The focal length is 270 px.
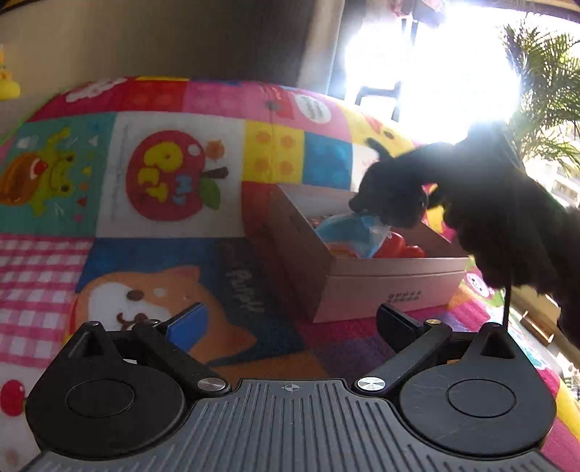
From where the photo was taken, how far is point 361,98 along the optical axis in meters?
2.924

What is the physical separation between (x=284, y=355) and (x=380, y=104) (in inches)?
120.92

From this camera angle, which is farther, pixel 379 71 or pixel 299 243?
pixel 379 71

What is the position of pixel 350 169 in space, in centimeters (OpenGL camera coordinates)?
(10.7, 12.5, -46.8)

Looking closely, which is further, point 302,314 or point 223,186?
point 223,186

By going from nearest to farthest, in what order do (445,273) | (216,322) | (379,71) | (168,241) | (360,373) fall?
(360,373), (216,322), (445,273), (168,241), (379,71)

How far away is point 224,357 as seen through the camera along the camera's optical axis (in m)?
0.181

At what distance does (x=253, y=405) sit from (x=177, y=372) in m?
0.026

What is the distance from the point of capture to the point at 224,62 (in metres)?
0.984

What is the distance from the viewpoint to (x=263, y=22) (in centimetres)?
78.8

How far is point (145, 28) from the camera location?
2.470 feet

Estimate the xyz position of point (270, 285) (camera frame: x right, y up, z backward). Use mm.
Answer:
(-21, -47, -271)

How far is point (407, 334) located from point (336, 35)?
0.786 meters

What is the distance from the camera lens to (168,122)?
1.103 ft

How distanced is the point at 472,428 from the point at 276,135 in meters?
0.424

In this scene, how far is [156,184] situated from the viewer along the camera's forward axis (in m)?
0.328

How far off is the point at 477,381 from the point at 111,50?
1.337m

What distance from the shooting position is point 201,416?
0.154 ft

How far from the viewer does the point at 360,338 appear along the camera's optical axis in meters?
0.225

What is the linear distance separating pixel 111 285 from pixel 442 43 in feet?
9.354

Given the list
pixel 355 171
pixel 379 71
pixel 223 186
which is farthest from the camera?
pixel 379 71

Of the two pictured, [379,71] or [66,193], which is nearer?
[66,193]

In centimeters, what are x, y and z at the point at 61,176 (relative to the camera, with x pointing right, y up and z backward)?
(-31.3, 8.6, -26.4)
